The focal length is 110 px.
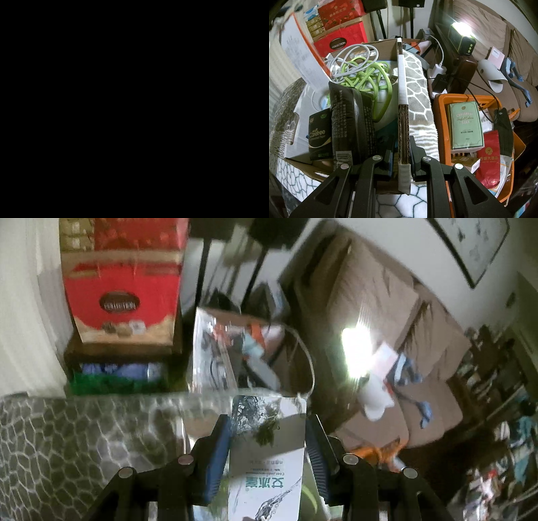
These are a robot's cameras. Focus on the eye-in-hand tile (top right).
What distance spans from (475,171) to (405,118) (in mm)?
247

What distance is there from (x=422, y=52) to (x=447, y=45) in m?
0.196

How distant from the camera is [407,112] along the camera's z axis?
106 mm

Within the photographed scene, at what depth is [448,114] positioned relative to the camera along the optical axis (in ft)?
0.841

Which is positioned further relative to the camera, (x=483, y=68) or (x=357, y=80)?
(x=483, y=68)

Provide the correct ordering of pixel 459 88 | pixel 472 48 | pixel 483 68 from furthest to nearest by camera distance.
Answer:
pixel 483 68 > pixel 459 88 > pixel 472 48

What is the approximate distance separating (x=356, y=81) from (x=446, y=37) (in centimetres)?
48.4

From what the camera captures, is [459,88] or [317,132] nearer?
[317,132]

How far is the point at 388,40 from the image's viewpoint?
19.4 centimetres

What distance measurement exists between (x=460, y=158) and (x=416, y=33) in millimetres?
1066

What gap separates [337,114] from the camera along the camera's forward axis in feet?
0.311

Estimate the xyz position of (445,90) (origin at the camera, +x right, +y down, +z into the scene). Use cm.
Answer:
(17.6, -8.0, 41.6)

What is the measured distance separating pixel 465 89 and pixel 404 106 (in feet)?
1.279

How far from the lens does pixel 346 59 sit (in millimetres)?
215

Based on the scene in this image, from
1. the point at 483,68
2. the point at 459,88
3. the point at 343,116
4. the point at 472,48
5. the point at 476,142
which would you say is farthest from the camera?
the point at 483,68

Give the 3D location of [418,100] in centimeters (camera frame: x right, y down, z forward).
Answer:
(2.6, -1.4, 18.3)

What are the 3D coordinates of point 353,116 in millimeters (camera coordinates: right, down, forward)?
(-51, 8, 100)

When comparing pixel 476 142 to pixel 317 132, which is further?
pixel 476 142

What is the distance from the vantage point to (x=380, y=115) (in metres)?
0.143

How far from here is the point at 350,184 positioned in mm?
54

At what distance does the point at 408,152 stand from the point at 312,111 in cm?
19.1

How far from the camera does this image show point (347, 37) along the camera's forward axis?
0.425 metres

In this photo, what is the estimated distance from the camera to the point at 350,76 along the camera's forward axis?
151 mm
